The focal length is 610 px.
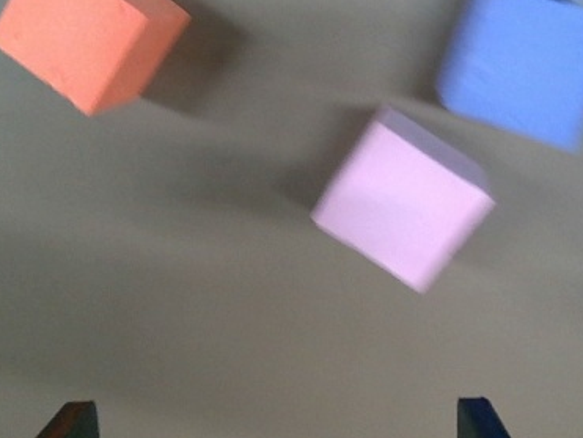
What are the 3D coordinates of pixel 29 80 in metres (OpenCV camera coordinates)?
(-0.158, -0.084, 0.369)

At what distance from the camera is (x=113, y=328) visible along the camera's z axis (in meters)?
0.417

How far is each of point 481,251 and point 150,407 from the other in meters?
0.251

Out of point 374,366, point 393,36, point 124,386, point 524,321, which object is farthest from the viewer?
point 124,386

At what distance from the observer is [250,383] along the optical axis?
410 mm

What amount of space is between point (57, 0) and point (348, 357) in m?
0.262

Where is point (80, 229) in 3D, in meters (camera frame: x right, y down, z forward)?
(-0.134, 0.007, 0.396)

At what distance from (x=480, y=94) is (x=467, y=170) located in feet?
0.164

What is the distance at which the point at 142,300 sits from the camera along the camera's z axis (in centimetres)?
40.5

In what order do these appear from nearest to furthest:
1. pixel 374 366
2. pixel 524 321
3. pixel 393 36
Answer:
1. pixel 393 36
2. pixel 524 321
3. pixel 374 366

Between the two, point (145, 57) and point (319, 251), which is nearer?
point (145, 57)

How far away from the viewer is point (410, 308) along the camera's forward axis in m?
0.369

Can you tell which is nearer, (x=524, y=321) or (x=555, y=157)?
(x=555, y=157)

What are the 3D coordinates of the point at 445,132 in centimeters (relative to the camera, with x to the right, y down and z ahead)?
(8.5, -4.8, 33.0)

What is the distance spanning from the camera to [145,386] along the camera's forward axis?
42.8 cm

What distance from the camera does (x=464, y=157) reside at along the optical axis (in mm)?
325

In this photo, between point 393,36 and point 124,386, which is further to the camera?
point 124,386

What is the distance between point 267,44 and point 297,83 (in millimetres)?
27

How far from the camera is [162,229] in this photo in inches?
15.15

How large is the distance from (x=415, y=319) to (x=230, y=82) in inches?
7.07

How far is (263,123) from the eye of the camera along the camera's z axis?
1.143ft

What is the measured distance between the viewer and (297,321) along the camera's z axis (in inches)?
15.26

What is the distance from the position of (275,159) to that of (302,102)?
0.122 feet
